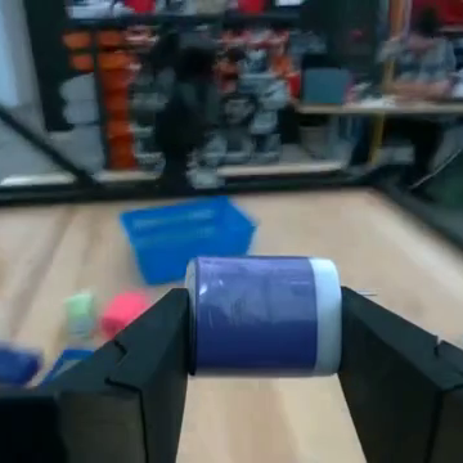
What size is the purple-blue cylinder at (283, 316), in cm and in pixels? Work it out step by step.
True size ≈ 3.4 cm
Edge pixels: (190, 316), (340, 316)
Size in pixels = 340 - 190 = 150 px
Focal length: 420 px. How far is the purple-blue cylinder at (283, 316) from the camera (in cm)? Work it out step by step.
Depth = focal length * true size / size in pixels = 420 * 3.4 / 150 = 9.5 cm
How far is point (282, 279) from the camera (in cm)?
9.4
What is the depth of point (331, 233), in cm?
60.4
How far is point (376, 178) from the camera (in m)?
0.777
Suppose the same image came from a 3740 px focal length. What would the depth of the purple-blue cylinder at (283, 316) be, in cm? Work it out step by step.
Depth = focal length * true size / size in pixels = 3740 * 3.4 / 150 = 84.8 cm
